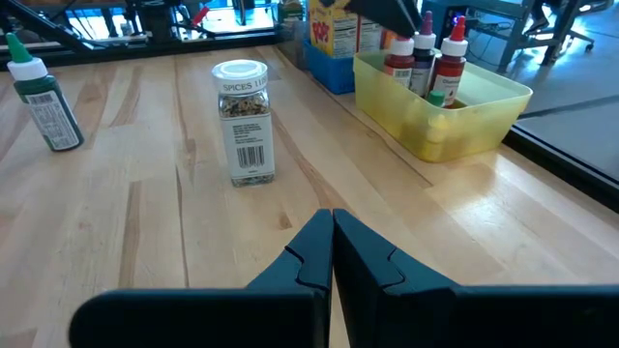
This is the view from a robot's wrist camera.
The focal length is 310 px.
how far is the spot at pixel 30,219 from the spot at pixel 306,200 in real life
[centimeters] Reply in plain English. Measured point to point, the spot at pixel 306,200 and the spot at pixel 30,219 are 23.7 centimeters apart.
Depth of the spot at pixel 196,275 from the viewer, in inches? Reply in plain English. The estimated depth of the spot at pixel 196,275 from the camera is 8.9 inches.
